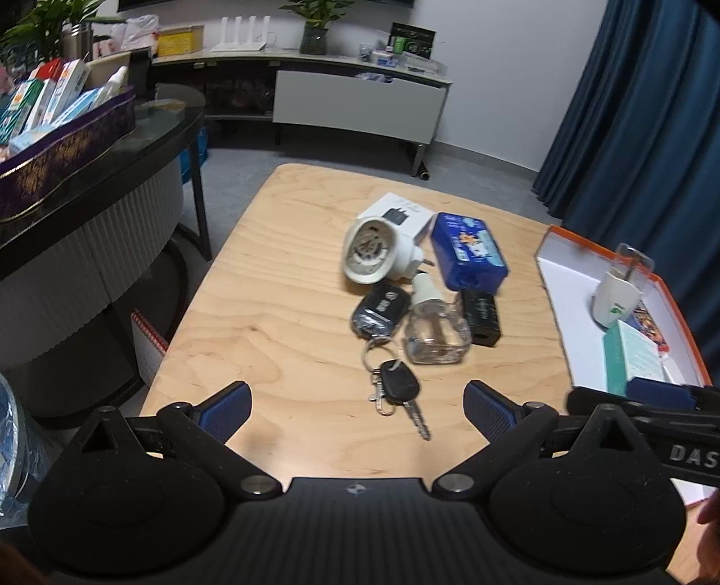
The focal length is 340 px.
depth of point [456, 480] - 62 mm
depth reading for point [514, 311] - 297 mm
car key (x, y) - [398, 387]
